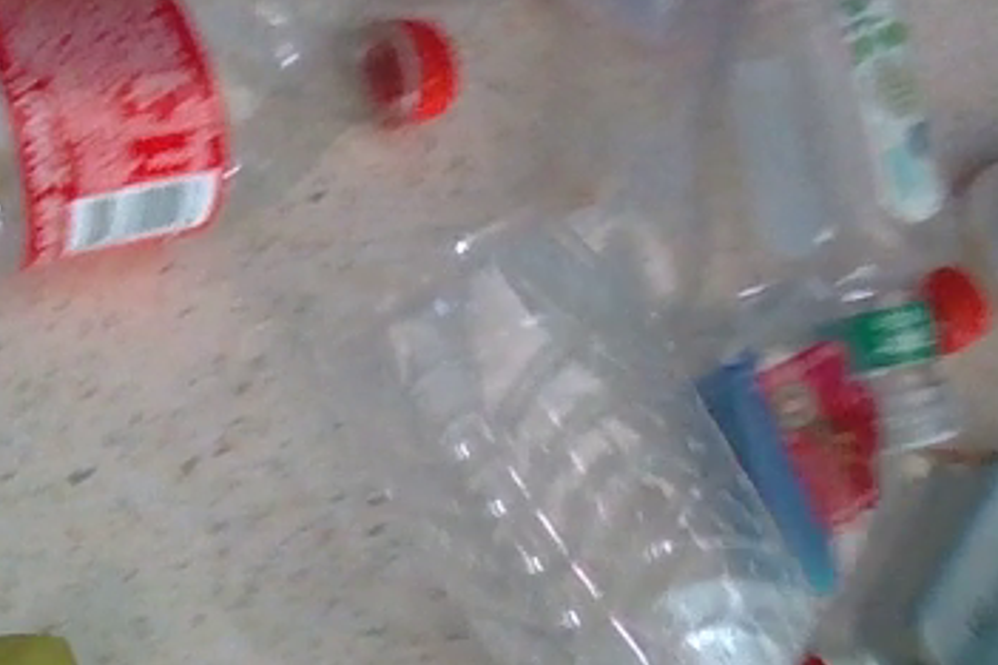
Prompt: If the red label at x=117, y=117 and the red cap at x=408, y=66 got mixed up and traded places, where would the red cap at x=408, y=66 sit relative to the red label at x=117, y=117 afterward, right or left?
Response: Left.

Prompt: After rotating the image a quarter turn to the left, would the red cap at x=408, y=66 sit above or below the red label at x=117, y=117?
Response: Above.

